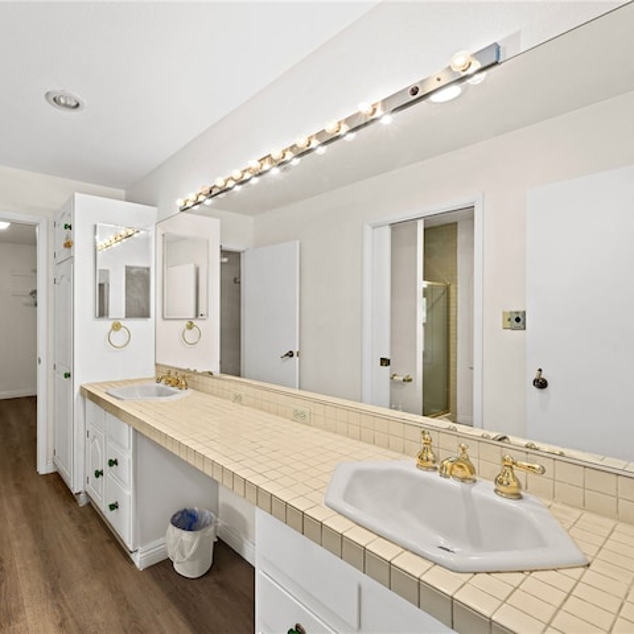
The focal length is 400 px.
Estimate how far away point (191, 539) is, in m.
1.901
